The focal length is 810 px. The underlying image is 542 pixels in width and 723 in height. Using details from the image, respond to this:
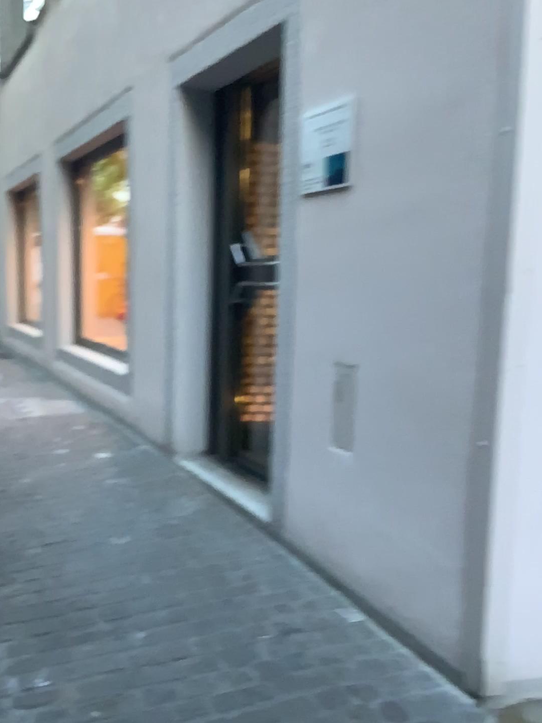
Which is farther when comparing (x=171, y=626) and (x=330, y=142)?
(x=330, y=142)

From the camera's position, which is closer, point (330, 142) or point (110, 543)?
point (330, 142)

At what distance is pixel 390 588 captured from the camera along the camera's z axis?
8.63ft

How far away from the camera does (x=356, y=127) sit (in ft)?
9.20

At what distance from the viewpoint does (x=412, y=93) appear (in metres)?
2.49

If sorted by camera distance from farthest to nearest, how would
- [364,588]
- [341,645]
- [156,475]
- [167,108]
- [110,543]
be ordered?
[167,108] → [156,475] → [110,543] → [364,588] → [341,645]

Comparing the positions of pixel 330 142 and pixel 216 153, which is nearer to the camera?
pixel 330 142

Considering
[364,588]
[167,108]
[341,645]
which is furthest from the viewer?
[167,108]

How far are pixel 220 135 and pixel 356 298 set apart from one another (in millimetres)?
1955

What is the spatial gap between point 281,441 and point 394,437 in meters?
0.85

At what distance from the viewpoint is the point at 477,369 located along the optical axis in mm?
2252

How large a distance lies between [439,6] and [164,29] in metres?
2.67

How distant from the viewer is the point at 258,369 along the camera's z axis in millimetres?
4353

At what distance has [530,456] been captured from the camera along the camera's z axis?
2169 mm

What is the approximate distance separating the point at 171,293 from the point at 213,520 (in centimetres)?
152

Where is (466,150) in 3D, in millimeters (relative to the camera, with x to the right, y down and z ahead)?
(546, -590, 2275)

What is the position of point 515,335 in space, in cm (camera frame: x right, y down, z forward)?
(64, -7, 211)

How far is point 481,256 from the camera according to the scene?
223cm

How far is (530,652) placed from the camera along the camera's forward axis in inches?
88.1

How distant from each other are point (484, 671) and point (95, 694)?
42.5 inches

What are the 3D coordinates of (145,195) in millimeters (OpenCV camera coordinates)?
(-760, -1000, 4926)

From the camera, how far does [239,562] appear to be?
317 cm

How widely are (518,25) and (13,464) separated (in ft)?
11.6
